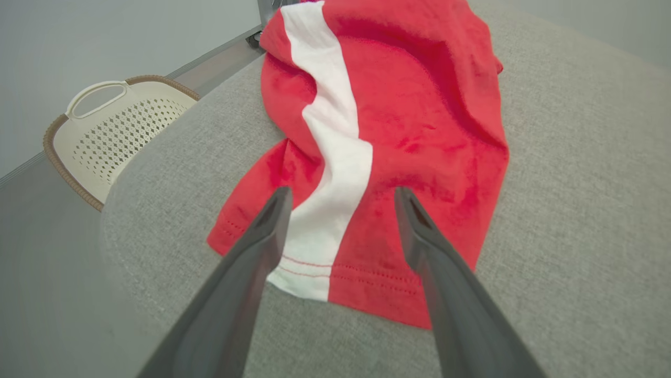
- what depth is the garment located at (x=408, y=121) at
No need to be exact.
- The camera is 165 mm from the garment located at (x=408, y=121).
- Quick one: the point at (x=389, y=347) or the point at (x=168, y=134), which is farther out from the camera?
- My answer is the point at (x=168, y=134).
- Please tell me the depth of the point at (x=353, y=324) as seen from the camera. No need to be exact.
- 117 mm or so.
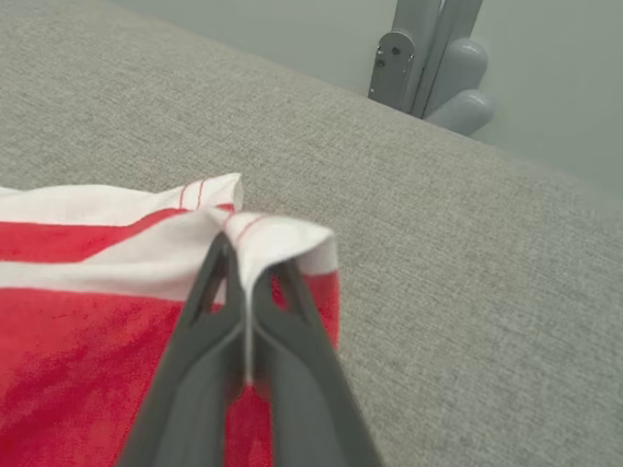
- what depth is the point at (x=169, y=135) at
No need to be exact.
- The camera is 182 mm from the point at (x=169, y=135).
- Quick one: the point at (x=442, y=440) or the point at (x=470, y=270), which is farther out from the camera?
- My answer is the point at (x=470, y=270).
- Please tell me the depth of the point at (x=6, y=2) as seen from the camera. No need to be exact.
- 227 mm or so.
